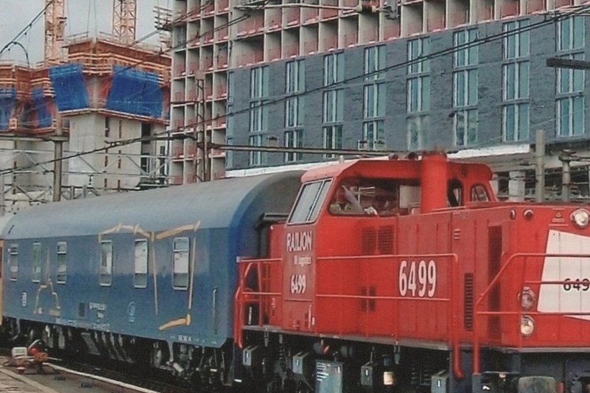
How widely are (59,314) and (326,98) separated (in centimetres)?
5462

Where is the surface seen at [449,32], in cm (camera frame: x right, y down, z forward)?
(892, -943, 7104)

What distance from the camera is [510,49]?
6691cm

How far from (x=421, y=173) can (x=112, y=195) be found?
11.9 metres

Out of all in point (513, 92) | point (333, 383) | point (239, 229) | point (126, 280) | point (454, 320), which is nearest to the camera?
point (454, 320)

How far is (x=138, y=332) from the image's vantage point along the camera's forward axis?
22335 millimetres

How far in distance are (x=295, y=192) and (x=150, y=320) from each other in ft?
14.9

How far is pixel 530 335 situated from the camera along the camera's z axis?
40.8 ft

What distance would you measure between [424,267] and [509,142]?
169 feet

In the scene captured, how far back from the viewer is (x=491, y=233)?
12888 millimetres

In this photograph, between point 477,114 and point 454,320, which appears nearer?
point 454,320

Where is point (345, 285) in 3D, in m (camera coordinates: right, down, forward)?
(0.63, 1.11, 15.30)

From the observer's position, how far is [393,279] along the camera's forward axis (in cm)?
1432

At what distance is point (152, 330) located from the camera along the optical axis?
71.0 ft

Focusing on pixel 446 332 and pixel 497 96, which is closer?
pixel 446 332

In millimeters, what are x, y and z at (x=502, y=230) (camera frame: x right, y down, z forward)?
(2149, 352, 12715)

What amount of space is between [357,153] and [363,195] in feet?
48.4

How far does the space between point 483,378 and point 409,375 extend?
1837 mm

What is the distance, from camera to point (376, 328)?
14566 millimetres

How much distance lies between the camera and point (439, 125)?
15.6m

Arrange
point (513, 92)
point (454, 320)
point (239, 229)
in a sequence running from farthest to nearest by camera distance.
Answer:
point (513, 92) > point (239, 229) > point (454, 320)

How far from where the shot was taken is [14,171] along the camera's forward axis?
4446 centimetres
